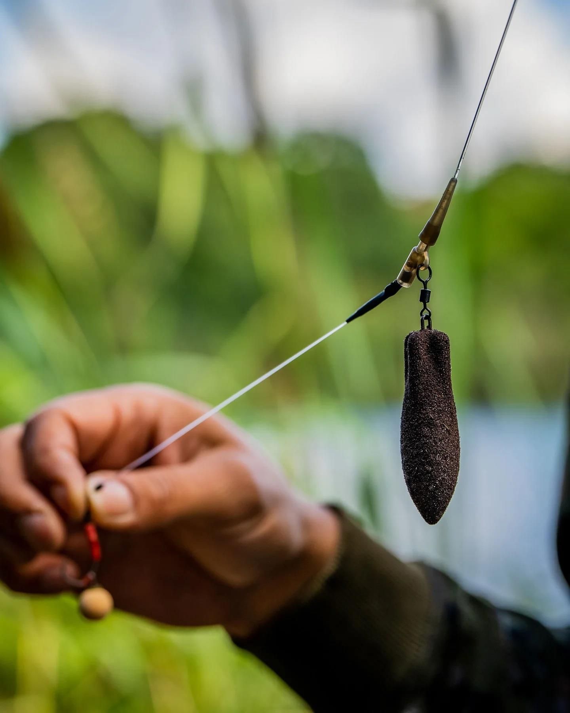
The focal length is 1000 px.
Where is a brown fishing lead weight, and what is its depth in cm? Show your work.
Pixel: (429, 424)
Edge pixels: (426, 328), (432, 524)
Apparent size = sqrt((432 - 426)^2 + (524 - 328)^2) = 196 px
Actual size: about 6.3 cm
Depth = focal length * actual size / apparent size = 1000 * 6.3 / 196 = 32.1 cm
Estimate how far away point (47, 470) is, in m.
0.461
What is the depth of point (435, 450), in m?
0.321
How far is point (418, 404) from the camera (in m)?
0.322
